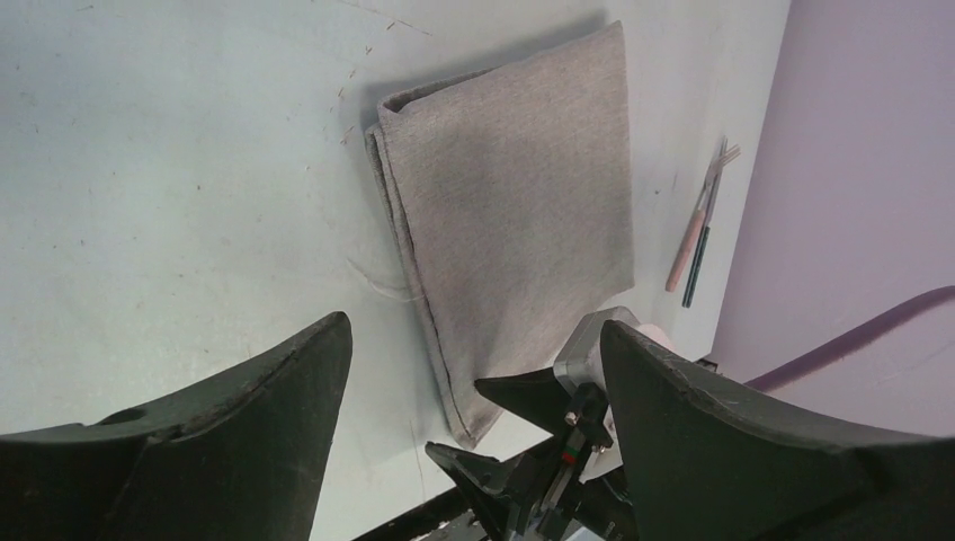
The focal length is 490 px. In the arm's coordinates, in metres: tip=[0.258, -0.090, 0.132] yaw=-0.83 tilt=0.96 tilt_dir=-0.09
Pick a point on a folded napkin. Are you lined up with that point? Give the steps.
Folded napkin: pixel (518, 214)
Spot straight below the gripper: (285, 258)
Error right in the image ≈ 0.176 m
Error up in the image ≈ -0.003 m
Image right, in the arm's axes = (cos(yaw), sin(yaw)) = (cos(-0.83), sin(-0.83)) = (0.675, -0.738)
Image up, in the arm's axes = (-sin(yaw), cos(yaw)) = (0.738, 0.675)
Move = error right × image right + error up × image up = 0.176 × (0.675, -0.738) + (-0.003) × (0.738, 0.675) = (0.117, -0.132) m
Goal = tip + move = (0.258, -0.090) + (0.117, -0.132) = (0.375, -0.222) m
Distance to move = √(0.117² + (-0.132)²) = 0.176 m
Lined up (within 0.02 m)? 0.176 ≥ 0.02, so no
